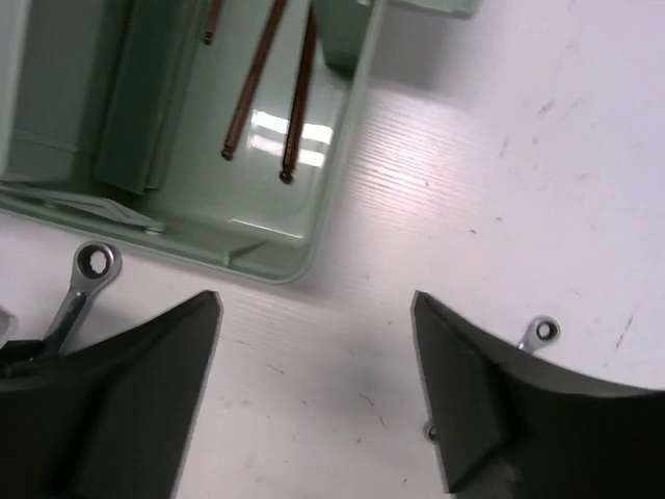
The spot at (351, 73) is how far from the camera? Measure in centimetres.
31.1
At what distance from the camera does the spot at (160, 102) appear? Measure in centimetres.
32.3
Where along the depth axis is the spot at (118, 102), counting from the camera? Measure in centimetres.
32.0
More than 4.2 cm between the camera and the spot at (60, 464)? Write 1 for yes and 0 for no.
1
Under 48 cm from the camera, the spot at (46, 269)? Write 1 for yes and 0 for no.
1
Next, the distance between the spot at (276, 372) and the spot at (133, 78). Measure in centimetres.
26.4
